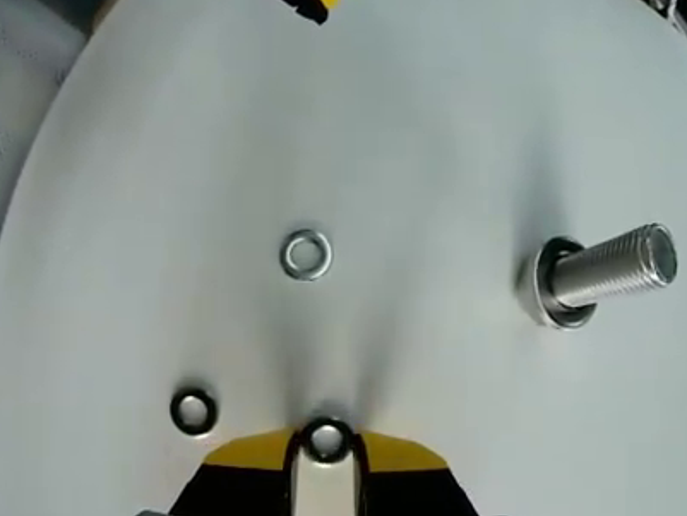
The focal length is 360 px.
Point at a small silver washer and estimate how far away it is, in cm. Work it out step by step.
Location: (302, 270)
Edge pixels: (281, 255), (331, 255)
Apparent span = 331 - 281 = 50 px
True span ≈ 1.8 cm
Depth = focal length * true span / apparent span = 360 * 1.8 / 50 = 13.0 cm
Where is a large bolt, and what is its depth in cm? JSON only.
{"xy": [567, 276], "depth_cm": 10.3}
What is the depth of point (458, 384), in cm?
12.3
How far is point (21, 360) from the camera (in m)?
0.127
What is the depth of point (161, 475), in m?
0.118
